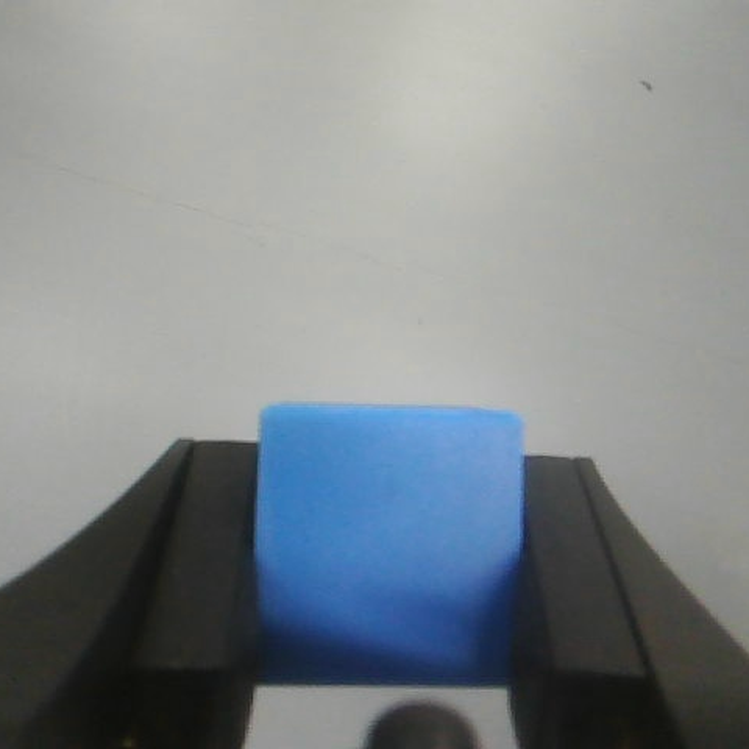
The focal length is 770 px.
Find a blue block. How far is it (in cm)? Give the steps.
Location: (390, 537)
Edges: (387, 683), (390, 405)
Apparent size = sqrt((390 - 387)^2 + (683 - 405)^2) = 278 px
True size ≈ 3.6 cm
Depth = focal length * true size / apparent size = 770 * 3.6 / 278 = 10.0 cm
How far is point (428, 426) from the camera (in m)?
0.100
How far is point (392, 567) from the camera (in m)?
0.098
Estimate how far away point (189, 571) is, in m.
0.087
